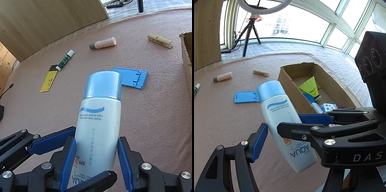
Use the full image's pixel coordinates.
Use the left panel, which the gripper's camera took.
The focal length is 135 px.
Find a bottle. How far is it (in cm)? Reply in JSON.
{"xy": [98, 119], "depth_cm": 11.4}
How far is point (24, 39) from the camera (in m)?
0.513
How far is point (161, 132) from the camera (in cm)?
18.1
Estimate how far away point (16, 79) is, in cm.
56.8
